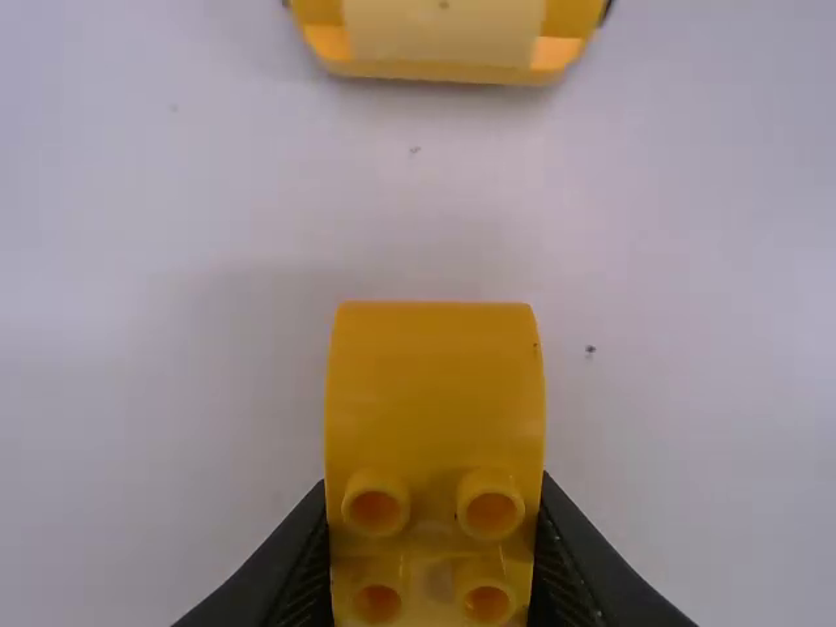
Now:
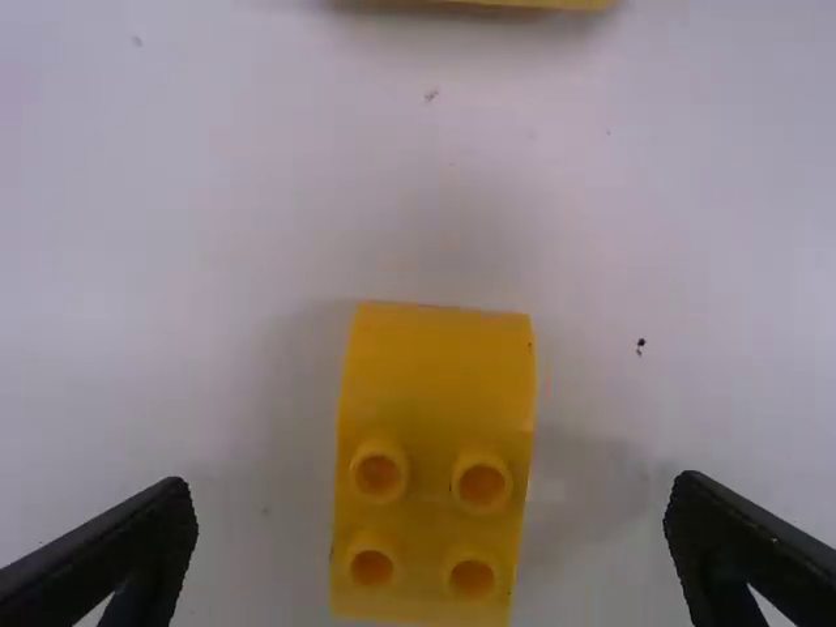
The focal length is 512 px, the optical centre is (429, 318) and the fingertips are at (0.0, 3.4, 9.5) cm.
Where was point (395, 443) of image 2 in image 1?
[392, 474]
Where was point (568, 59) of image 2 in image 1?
[527, 122]
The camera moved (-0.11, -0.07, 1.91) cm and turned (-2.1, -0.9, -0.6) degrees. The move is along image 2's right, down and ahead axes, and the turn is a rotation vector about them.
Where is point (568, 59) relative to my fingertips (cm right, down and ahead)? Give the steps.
Match in image 1: (527, 122)
Lens distortion: small
Without the rotation = (527, 122) rotated by (2.1, 0.9, 0.6) degrees = (539, 101)
Shift in y = 101 - 59 = 42 px
Pixels from centre = 101 - 318 = -217 px
Depth = (focal length * move down - pixels from centre * move ahead) / shift = (512 * (-0.07) - (-217) * 1.91) / 42 = (-35.84 - (-414.47)) / 42 = 378.63 / 42 = 9.0 cm
Right of the camera = (x - centre x) * depth / focal length = (568 - 429) * 9.0 / 512 = 2.4 cm
Down from the camera = (y - centre y) * depth / focal length = (59 - 318) * 9.0 / 512 = -4.6 cm
From the fingertips = (right, down, depth) - fingertips = (2.4, -4.6, 9.0) - (0.0, 3.4, 9.5) = (2.4, -8.0, -0.5) cm
Between the fingers? no
